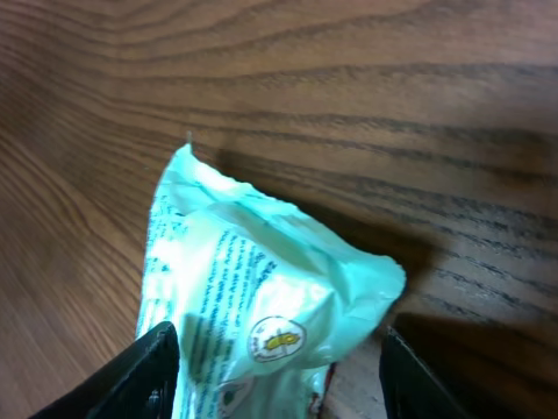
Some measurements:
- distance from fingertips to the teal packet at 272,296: 0.019 metres
